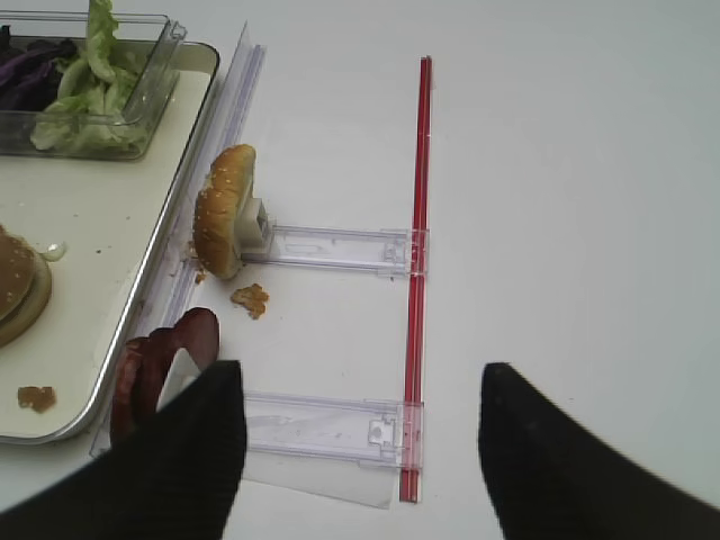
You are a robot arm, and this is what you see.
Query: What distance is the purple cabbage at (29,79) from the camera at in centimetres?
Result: 46 cm
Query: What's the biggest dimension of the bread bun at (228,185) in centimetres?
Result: 8 cm
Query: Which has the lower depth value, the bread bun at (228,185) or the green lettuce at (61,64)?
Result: The bread bun
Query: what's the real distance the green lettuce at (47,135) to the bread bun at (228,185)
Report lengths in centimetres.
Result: 20 cm
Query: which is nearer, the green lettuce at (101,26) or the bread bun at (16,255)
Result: The bread bun
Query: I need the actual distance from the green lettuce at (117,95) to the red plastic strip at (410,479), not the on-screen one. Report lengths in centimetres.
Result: 37 cm
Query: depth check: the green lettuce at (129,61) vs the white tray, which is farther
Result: The green lettuce
